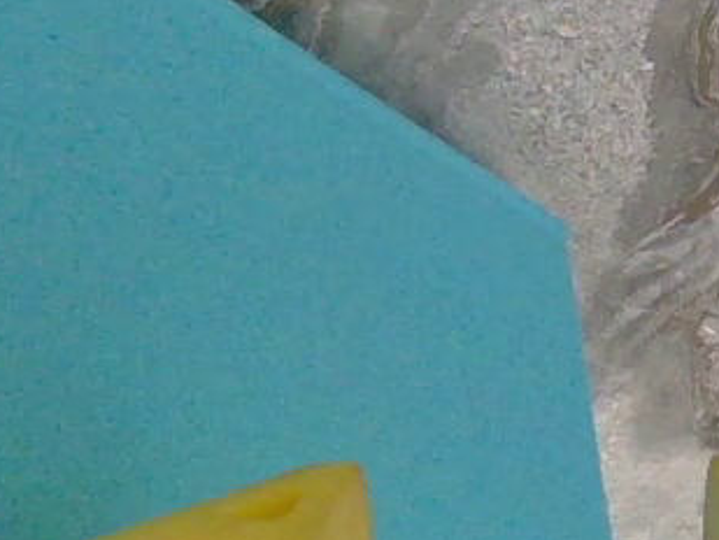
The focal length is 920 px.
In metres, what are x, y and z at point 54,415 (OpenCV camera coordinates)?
(-0.029, 0.014, 0.098)

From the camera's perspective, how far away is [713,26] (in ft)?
0.70

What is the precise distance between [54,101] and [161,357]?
31mm

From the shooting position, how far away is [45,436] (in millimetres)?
97

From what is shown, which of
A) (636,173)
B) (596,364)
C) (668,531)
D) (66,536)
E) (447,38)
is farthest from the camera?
(668,531)

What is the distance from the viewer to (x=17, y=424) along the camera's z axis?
0.10 meters

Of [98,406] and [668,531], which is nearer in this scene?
[98,406]

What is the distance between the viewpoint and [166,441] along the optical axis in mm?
106

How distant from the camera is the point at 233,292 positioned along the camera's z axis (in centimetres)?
11.7

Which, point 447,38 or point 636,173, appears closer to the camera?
point 447,38

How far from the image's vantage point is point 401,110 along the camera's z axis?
192 millimetres

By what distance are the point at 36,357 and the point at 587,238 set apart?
0.573ft

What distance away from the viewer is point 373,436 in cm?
12.6

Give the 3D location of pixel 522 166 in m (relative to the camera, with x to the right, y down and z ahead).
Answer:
(0.039, -0.025, 0.217)

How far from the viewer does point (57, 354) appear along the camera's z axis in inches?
3.90

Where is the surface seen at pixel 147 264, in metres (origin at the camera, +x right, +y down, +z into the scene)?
(-0.023, -0.001, 0.109)

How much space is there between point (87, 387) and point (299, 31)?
0.09 meters

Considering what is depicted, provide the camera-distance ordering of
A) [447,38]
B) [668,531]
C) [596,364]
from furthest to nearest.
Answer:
[668,531] → [596,364] → [447,38]

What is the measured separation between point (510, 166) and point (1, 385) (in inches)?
5.64

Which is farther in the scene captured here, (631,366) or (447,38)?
(631,366)

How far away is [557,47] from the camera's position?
19.9cm
